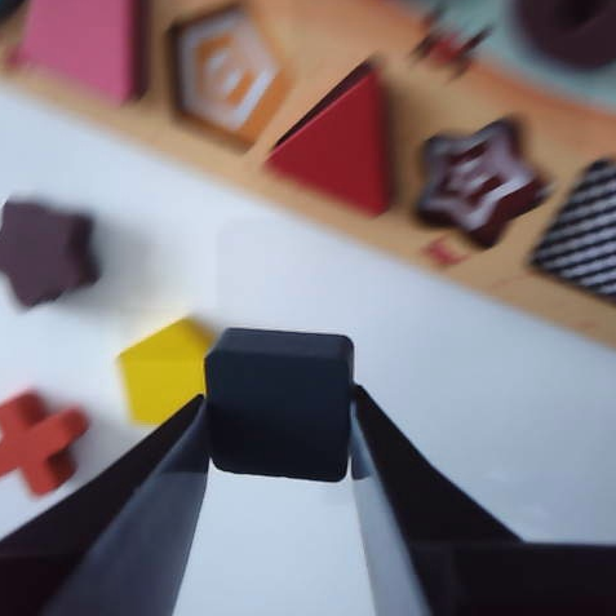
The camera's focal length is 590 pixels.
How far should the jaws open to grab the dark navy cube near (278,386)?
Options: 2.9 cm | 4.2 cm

2.9 cm

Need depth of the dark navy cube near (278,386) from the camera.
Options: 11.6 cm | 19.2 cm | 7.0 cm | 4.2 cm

11.6 cm

